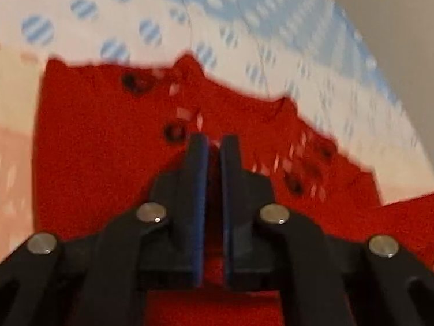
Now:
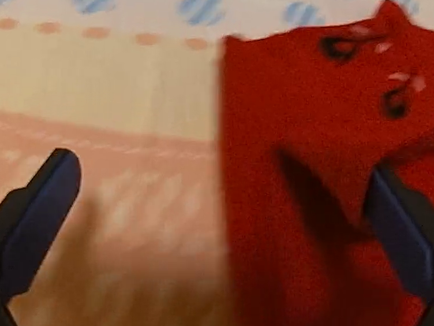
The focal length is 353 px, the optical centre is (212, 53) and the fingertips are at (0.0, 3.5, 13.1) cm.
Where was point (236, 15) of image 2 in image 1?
[62, 41]
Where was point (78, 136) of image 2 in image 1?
out of view
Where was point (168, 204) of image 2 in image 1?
out of view
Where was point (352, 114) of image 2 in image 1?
[138, 135]
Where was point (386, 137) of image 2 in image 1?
[163, 157]
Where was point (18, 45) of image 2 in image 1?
out of view
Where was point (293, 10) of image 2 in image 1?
[107, 47]
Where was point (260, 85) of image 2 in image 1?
[70, 100]
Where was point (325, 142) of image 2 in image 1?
[111, 150]
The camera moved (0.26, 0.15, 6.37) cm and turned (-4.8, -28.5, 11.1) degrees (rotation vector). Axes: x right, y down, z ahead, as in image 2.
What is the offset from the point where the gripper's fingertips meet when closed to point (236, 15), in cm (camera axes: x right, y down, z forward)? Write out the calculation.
Same point in image 1: (62, 41)
Lens distortion: too large to triangulate
Depth ≈ 23.5 cm
Right of the camera = (x - centre x) × depth / focal length = (236 - 212) × 23.5 / 353 = 1.6 cm
Down from the camera = (y - centre y) × depth / focal length = (15 - 53) × 23.5 / 353 = -2.5 cm
From the fingertips = (right, down, depth) - fingertips = (1.6, -2.5, 23.5) - (0.0, 3.5, 13.1) = (1.6, -6.0, 10.4) cm
Would the fingertips close on that exact spot? no
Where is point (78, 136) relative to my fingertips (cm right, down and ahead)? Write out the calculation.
Same point in image 1: out of view, so can't triangulate
Depth ≈ 16.5 cm
Right of the camera ≈ -6.8 cm
Down from the camera ≈ 4.2 cm
From the fingertips = (right, down, depth) - fingertips = (-6.8, 4.2, 16.5) - (0.0, 3.5, 13.1) = (-6.8, 0.7, 3.4) cm
Would the fingertips close on that exact spot? no
